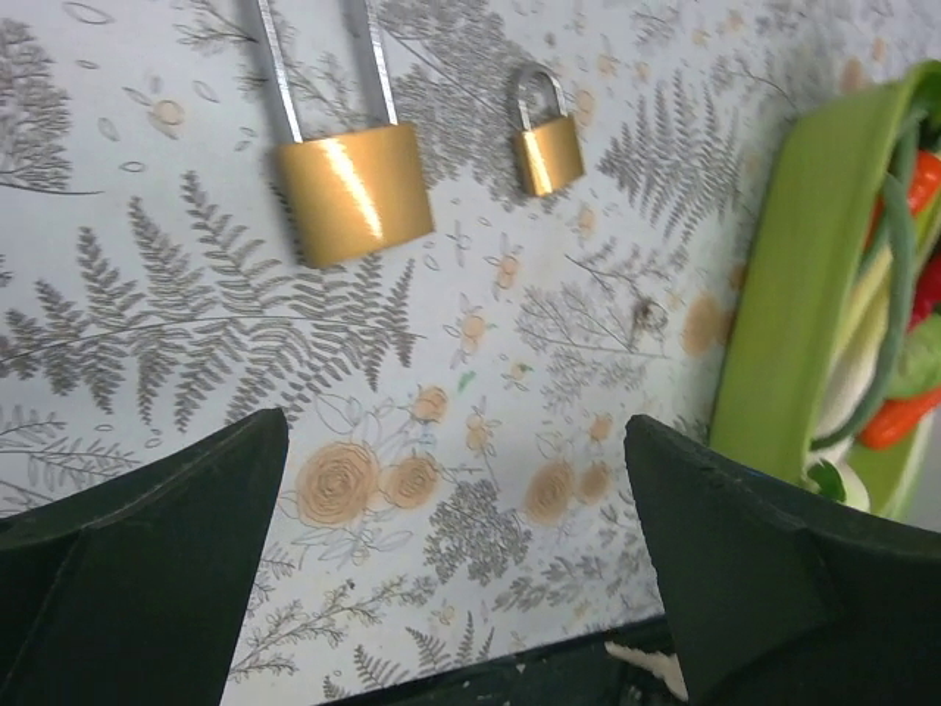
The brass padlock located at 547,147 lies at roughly 27 cm from the camera.
